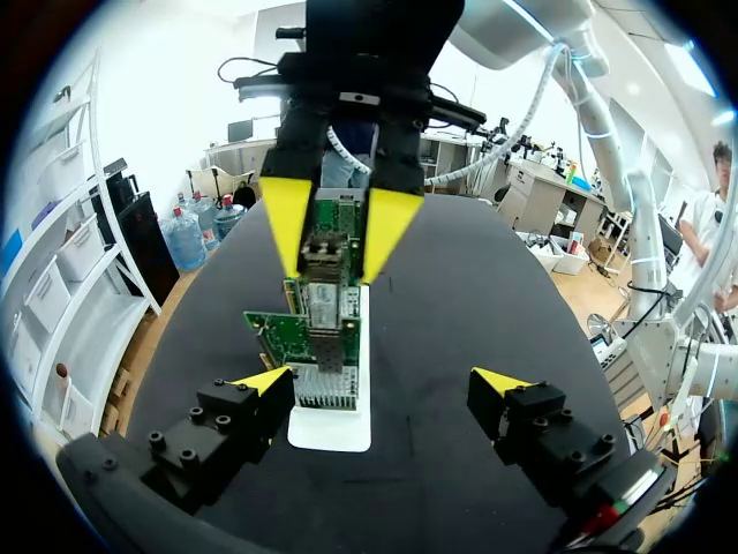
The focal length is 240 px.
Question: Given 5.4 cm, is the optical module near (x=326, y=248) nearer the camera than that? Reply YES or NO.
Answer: NO.

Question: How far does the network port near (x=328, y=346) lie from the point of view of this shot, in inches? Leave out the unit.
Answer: 4.7

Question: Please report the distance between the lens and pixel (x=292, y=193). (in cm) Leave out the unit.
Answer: 11.0

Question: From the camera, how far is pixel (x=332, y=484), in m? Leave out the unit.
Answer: 0.159

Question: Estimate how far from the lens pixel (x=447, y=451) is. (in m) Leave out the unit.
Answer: 0.189

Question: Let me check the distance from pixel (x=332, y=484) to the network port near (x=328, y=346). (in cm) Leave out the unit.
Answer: 15.4

